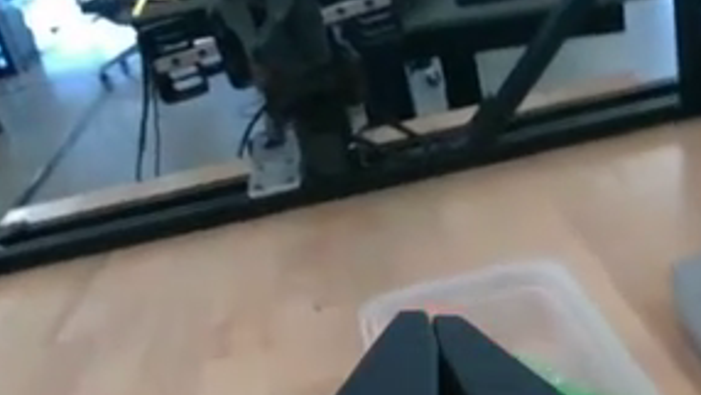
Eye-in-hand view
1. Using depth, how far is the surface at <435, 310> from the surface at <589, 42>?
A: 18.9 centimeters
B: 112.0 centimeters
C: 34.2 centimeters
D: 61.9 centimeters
D
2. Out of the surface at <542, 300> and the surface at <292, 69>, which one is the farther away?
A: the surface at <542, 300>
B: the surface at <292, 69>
B
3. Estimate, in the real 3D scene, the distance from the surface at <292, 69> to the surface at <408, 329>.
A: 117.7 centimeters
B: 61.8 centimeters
B
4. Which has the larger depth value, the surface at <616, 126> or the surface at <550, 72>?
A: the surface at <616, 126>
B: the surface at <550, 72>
B
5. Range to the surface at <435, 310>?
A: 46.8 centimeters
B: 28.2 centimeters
A
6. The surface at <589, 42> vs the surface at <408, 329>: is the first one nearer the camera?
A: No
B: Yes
A
